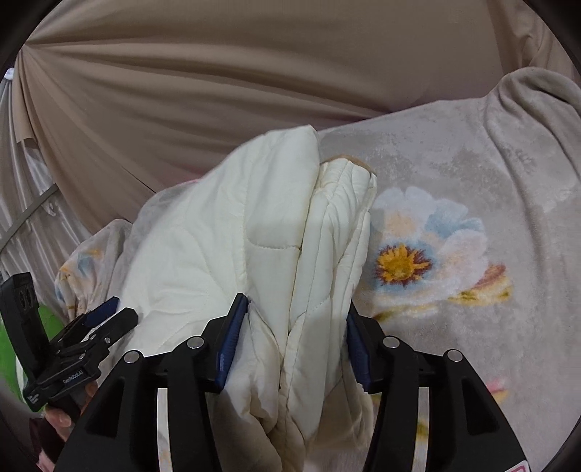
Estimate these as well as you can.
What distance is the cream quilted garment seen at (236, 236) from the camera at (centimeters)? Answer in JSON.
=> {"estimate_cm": 14.2}
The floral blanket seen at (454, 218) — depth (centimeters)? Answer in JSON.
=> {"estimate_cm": 17.9}
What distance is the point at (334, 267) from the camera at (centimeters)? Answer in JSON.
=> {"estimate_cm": 10.8}
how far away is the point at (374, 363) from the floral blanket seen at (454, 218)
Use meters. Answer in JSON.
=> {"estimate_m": 0.186}
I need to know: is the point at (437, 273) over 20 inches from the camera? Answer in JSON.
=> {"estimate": false}
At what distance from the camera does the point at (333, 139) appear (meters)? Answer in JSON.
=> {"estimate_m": 0.334}
